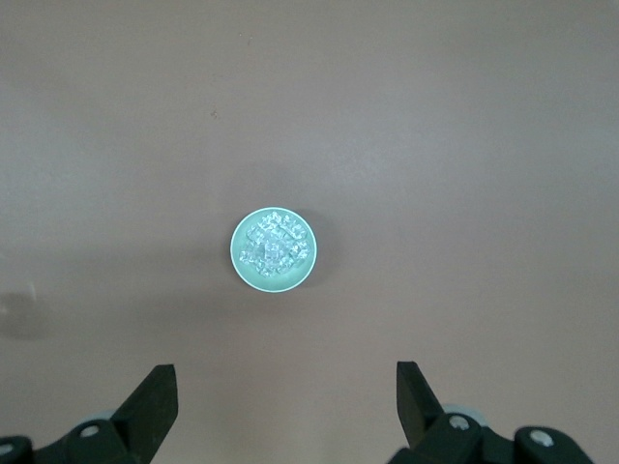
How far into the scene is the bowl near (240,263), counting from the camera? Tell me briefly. Depth: 601 millimeters.
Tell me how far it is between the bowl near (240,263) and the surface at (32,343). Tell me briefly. Around 404 millimeters, point to point.
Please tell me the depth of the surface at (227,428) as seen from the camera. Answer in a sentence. The camera is 670 millimeters from the surface at (227,428).
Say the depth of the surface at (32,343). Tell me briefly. Maybe 648 millimeters.
